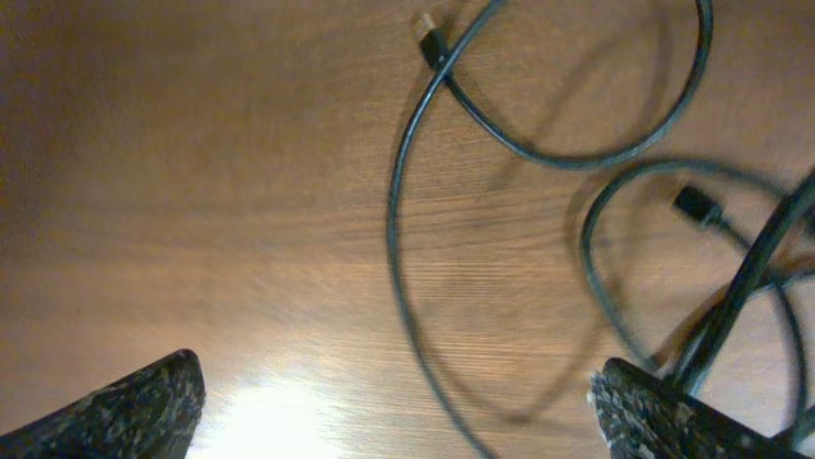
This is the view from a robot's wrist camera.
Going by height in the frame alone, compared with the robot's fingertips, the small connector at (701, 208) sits higher.
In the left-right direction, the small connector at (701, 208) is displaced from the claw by 154mm to the right.
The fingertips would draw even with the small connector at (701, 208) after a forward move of 127mm.
